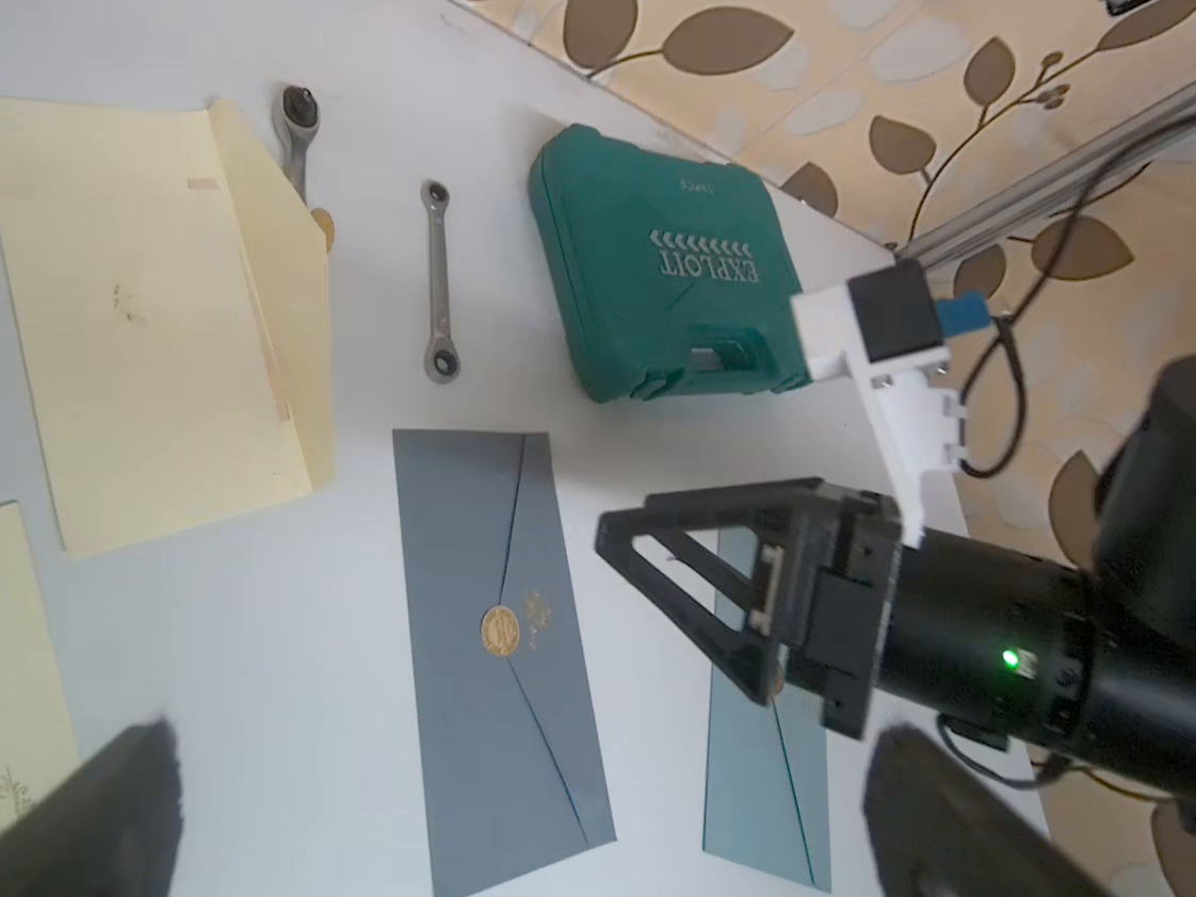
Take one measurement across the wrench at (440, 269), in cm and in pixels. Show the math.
True size ≈ 14.0 cm
Endpoints: (438, 182), (443, 382)
Size in pixels = √((443 - 438)² + (382 - 182)²) = 200 px
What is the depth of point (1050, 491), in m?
0.751
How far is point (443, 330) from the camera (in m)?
0.455
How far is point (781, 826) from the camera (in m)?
0.459
